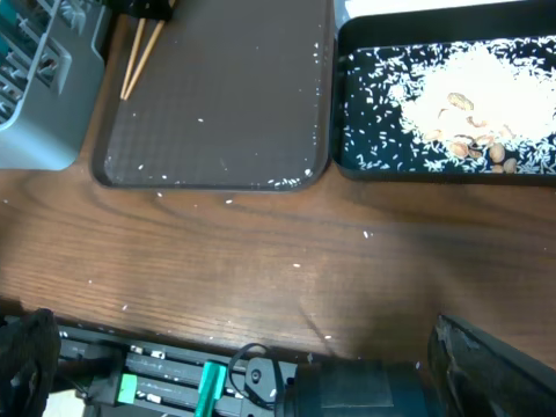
Is the black tray near <217, 127> positioned less than 0.8 m from the arm's fingertips? Answer yes or no. yes
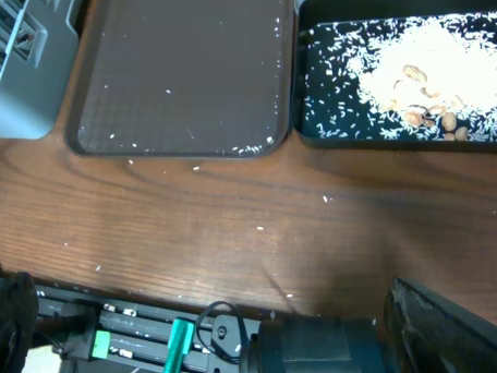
Is the black tray near <336, 13> positioned less than 0.2 m from the arm's fingertips? Answer yes or no. no
